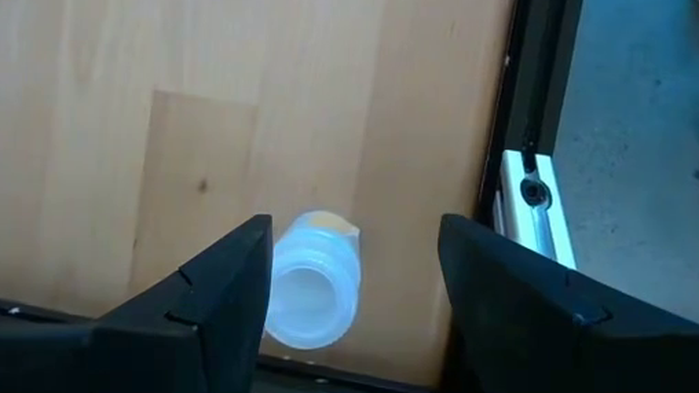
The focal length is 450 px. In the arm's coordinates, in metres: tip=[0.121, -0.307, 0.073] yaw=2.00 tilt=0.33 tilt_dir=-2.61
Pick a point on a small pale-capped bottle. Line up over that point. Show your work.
Small pale-capped bottle: pixel (311, 290)
Spot straight below the gripper: (344, 200)
Error right in the image ≈ -0.011 m
Error up in the image ≈ -0.020 m
Image right, in the arm's axes = (cos(yaw), sin(yaw)) = (cos(2.00), sin(2.00)) = (-0.416, 0.909)
Image up, in the arm's axes = (-sin(yaw), cos(yaw)) = (-0.909, -0.416)
Move = error right * image right + error up * image up = -0.011 * (-0.416, 0.909) + (-0.020) * (-0.909, -0.416) = (0.023, -0.002) m
Target = tip + move = (0.121, -0.307) + (0.023, -0.002) = (0.144, -0.309) m
Length of the move = sqrt(0.023^2 + (-0.002)^2) = 0.023 m
Lined up before moving (within 0.02 m)? 0.023 >= 0.02, so no
